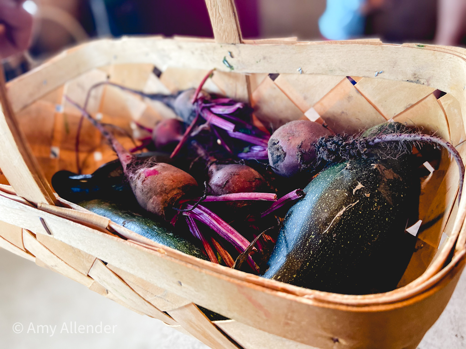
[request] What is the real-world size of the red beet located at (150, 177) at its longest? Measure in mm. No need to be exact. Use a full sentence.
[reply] Tip to tip, the red beet located at (150, 177) measures about 168mm.
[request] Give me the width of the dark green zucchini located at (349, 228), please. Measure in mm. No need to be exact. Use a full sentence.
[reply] For the dark green zucchini located at (349, 228), the width is 114mm.
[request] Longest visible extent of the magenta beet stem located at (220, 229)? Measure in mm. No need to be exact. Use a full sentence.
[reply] At full length, the magenta beet stem located at (220, 229) measures close to 93mm.
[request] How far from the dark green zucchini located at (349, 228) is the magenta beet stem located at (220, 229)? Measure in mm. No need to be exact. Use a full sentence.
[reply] The segment joining the magenta beet stem located at (220, 229) and the dark green zucchini located at (349, 228) has a length of 122mm.
